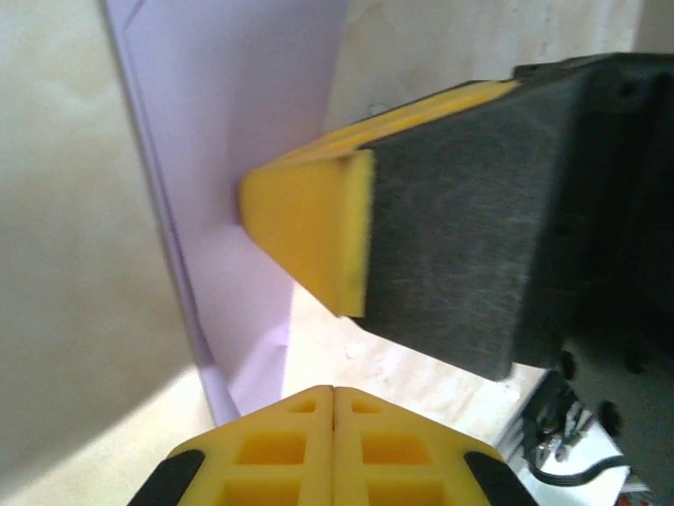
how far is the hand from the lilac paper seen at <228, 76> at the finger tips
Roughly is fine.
8 cm

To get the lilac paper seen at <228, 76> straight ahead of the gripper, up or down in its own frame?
up

